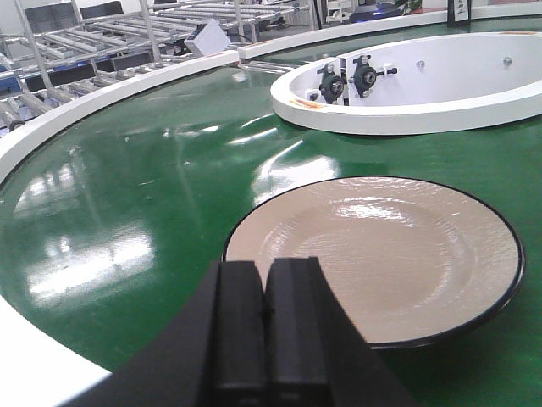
[INFO] range to the spot at (x=129, y=318): 35.9 centimeters
[INFO] depth of the belt at pixel (x=153, y=170): 66.7 centimeters
[INFO] distance to the spot at (x=511, y=77) minus distance to the disk at pixel (x=381, y=255): 63.0 centimeters
[INFO] the disk at pixel (x=381, y=255)–the belt at pixel (x=153, y=170) distance: 42.8 centimeters
[INFO] camera range gap the spot at (x=100, y=233) over the spot at (x=411, y=323): 23.0 centimeters
[INFO] camera depth of the spot at (x=399, y=150): 57.5 centimeters
[INFO] nearer item, the spot at (x=403, y=312) vs the spot at (x=13, y=183): The spot at (x=403, y=312)
[INFO] distance between the spot at (x=399, y=150) and the spot at (x=411, y=323): 34.4 centimeters
